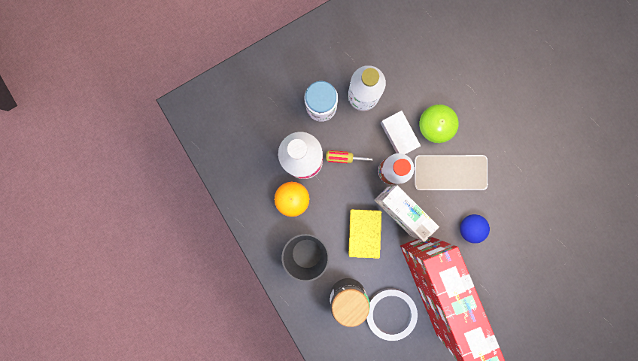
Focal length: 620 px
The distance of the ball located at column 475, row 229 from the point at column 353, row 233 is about 0.2 meters.
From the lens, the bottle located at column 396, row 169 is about 1.1 meters away.
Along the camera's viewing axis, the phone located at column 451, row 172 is 1.2 meters out.
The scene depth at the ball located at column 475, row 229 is 1.2 meters.
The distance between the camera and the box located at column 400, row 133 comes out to 1.2 meters.
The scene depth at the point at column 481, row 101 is 1.3 meters.
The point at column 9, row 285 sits 2.1 meters from the camera.
